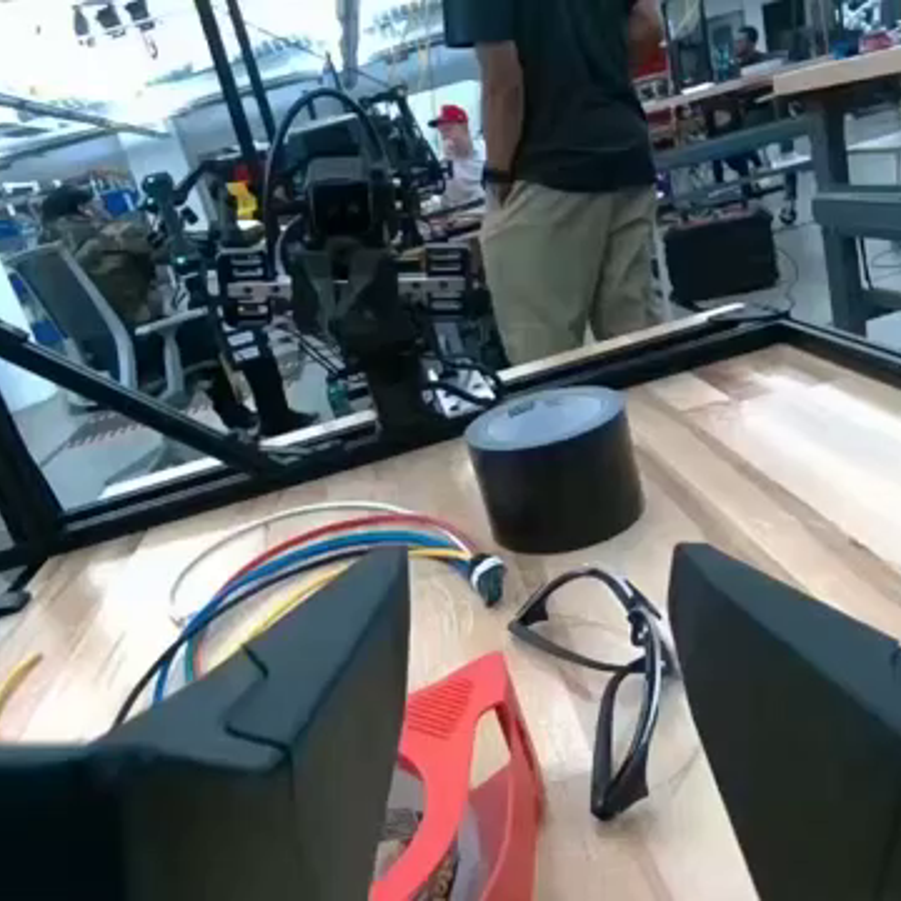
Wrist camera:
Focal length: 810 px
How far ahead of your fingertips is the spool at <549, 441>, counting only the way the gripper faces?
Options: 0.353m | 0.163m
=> 0.353m
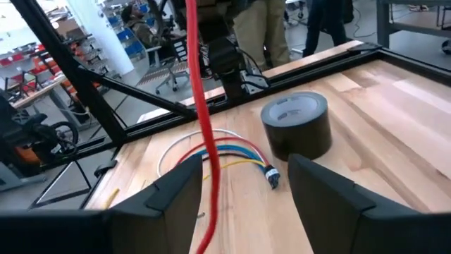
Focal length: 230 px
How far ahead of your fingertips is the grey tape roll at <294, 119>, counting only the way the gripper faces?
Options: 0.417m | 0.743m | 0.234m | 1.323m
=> 0.234m
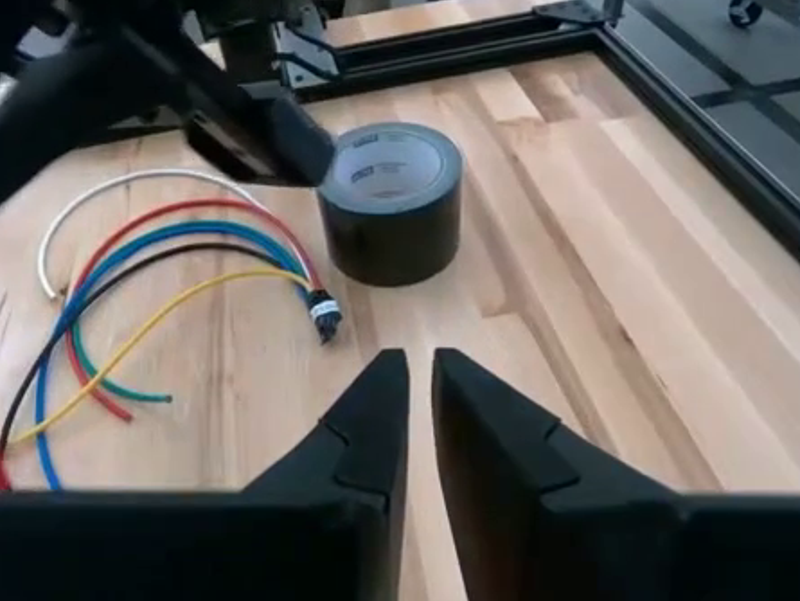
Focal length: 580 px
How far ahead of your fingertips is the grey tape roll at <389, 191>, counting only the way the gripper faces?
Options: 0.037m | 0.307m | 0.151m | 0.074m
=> 0.307m
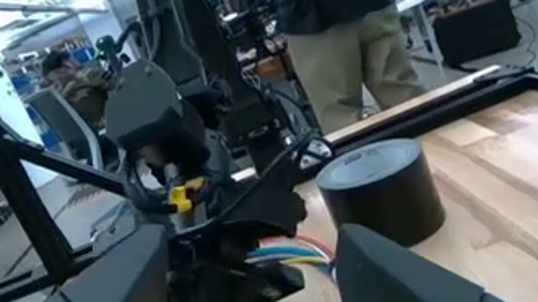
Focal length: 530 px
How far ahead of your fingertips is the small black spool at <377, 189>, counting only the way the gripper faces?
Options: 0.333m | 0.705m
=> 0.333m
